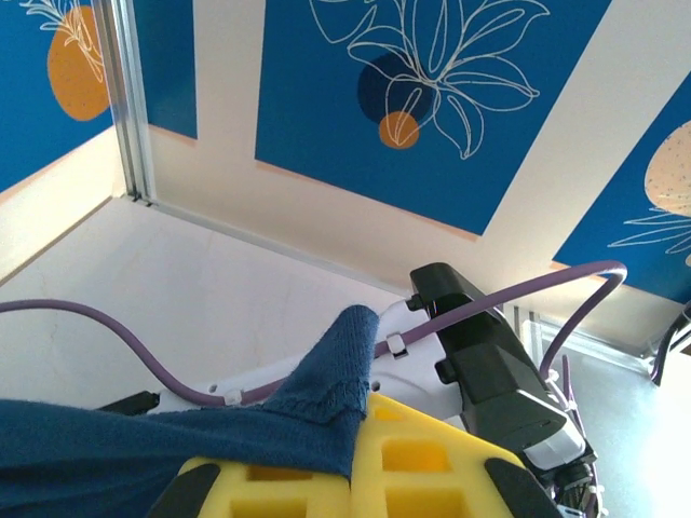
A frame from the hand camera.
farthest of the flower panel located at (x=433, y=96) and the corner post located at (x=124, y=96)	The corner post.
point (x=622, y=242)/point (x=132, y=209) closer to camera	Point (x=622, y=242).
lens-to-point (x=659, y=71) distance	0.510 m.
